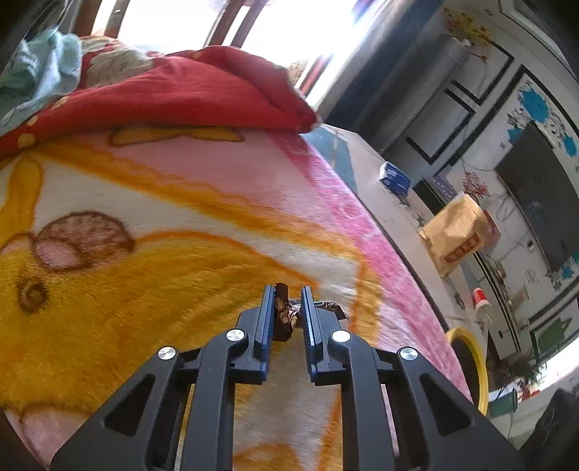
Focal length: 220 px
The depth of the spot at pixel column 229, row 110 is 0.238m.
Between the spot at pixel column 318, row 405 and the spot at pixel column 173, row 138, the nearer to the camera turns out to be the spot at pixel column 318, row 405.
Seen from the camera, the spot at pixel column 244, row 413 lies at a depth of 0.092m.
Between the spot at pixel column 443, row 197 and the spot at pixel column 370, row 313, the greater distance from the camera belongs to the spot at pixel column 443, row 197.
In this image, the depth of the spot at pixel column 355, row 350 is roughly 0.069m.
